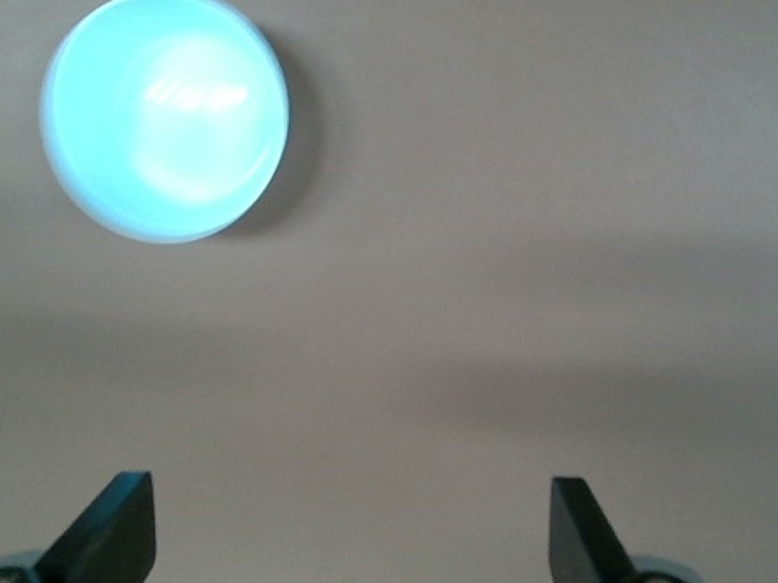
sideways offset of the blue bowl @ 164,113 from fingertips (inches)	left: 5
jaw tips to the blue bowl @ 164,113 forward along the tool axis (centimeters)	22
